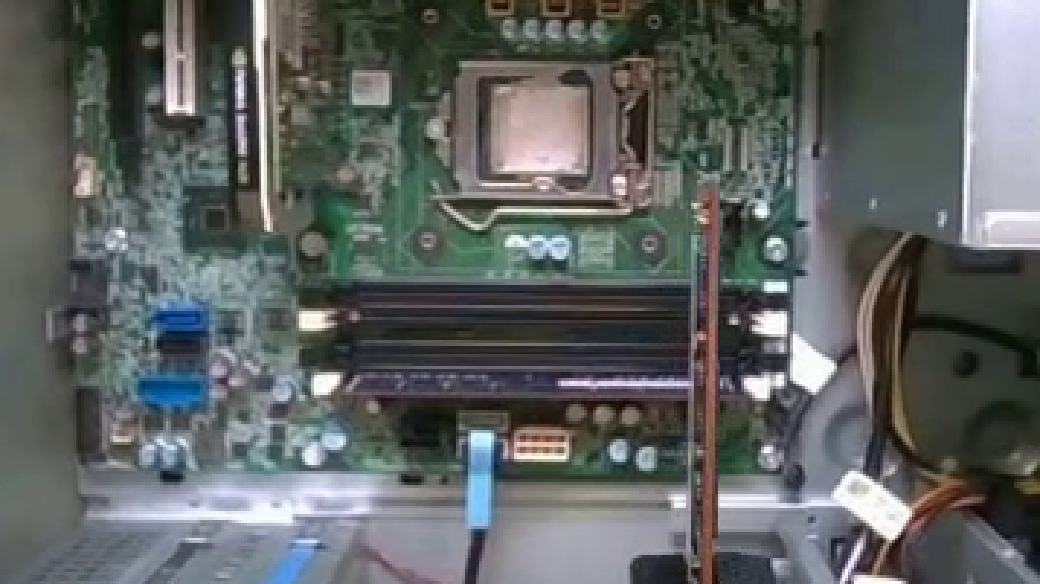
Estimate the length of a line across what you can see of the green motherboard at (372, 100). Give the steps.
Physical size ≈ 24.3 cm
Edge pixels: (74, 93), (797, 112)
Apparent size = √((797 − 74)² + (112 − 93)²) = 723 px
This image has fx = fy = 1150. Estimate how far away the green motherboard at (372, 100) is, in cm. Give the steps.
Distance from the camera = focal length × physical size / apparent size = 1150 × 24.3 / 723 = 38.7 cm
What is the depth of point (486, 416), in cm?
38.8
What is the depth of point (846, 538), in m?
0.406
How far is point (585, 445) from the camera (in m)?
0.396
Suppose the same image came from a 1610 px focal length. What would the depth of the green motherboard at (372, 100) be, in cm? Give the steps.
Distance from the camera = focal length × physical size / apparent size = 1610 × 24.3 / 723 = 54.1 cm
